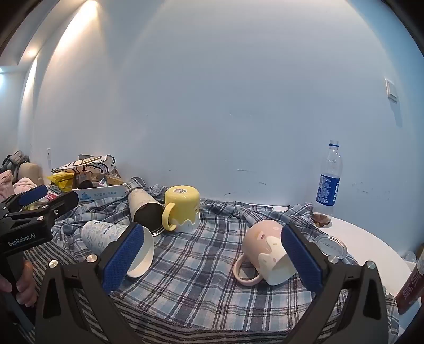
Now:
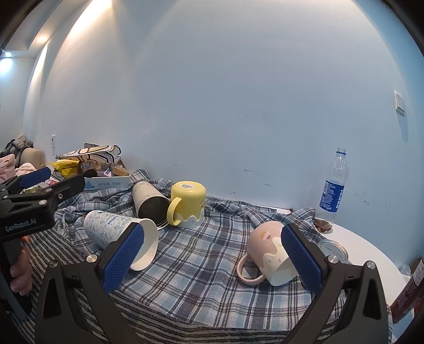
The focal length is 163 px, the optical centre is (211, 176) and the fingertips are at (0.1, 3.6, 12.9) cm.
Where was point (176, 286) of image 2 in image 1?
[174, 290]
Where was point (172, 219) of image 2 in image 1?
[167, 224]
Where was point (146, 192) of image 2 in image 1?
[140, 200]
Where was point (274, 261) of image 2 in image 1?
[269, 260]
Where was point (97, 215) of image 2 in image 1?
[94, 226]
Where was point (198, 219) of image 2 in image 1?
[193, 223]
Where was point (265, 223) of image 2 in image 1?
[260, 222]
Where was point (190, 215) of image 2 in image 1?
[186, 219]
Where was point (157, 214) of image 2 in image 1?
[152, 220]
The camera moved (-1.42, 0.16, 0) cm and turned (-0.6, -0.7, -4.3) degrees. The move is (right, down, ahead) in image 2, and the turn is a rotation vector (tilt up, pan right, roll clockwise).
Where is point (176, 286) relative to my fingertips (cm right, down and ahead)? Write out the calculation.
In image 1: (174, 290)
Lens distortion: too large to triangulate
Depth by eye: about 19.6 cm
Right of the camera: about -5.1 cm
Down from the camera: about 16.1 cm
Offset = (right, down, depth) - fingertips = (-5.1, 16.1, 19.6) - (0.1, 3.6, 12.9) = (-5.2, 12.5, 6.7) cm
Between the fingers? no
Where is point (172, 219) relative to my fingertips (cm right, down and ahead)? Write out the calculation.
In image 1: (167, 224)
Lens distortion: small
With the camera's turn undone = (167, 224) rotated by (0.6, 0.7, 4.3) degrees = (166, 219)
Shift in x = 166 - 172 = -6 px, too small to triangulate
Depth by eye: about 32.3 cm
Right of the camera: about -8.1 cm
Down from the camera: about 8.8 cm
Offset = (right, down, depth) - fingertips = (-8.1, 8.8, 32.3) - (0.1, 3.6, 12.9) = (-8.2, 5.2, 19.4) cm
Between the fingers? no
